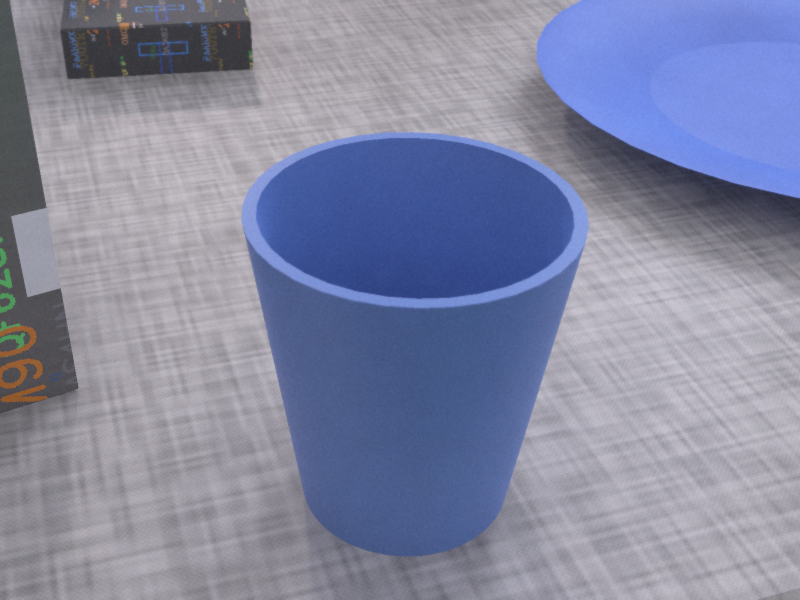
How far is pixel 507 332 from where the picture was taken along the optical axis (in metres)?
0.216

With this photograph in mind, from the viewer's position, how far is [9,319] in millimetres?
282

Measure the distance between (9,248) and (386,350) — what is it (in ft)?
0.371

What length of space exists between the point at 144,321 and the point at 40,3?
0.285m

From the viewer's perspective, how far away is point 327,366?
22.2 cm

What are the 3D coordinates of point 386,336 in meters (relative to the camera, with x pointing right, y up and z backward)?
(-0.003, -0.007, -0.211)

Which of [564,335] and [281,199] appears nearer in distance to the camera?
[281,199]

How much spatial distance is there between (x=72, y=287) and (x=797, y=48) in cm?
35.4

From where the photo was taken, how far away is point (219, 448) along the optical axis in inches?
11.31

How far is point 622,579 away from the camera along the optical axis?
0.255 meters

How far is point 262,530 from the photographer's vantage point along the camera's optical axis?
0.867 ft

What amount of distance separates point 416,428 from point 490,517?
48 millimetres

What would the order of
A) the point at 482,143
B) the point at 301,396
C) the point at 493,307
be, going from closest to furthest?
the point at 493,307
the point at 301,396
the point at 482,143

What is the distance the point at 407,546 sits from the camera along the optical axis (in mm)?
256

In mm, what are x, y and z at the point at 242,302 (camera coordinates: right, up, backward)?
(-49, -1, -342)

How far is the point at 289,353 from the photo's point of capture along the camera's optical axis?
230 millimetres

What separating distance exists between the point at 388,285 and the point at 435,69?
0.783 ft

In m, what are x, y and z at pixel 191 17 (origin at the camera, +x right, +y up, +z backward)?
(-0.090, 0.122, -0.478)

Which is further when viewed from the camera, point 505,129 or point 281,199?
point 505,129

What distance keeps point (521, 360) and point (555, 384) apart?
3.54 inches

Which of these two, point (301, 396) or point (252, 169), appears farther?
point (252, 169)

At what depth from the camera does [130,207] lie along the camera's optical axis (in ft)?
1.272

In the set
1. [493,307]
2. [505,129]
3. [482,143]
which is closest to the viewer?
[493,307]
